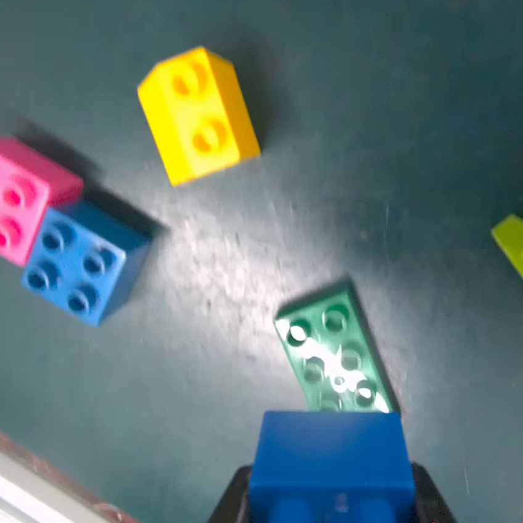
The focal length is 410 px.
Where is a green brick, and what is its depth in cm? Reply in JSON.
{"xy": [321, 327], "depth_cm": 16.4}
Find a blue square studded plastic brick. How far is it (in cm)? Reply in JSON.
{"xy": [86, 255], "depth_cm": 15.1}
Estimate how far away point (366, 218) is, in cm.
16.3
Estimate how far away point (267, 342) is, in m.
0.178
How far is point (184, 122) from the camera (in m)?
0.129
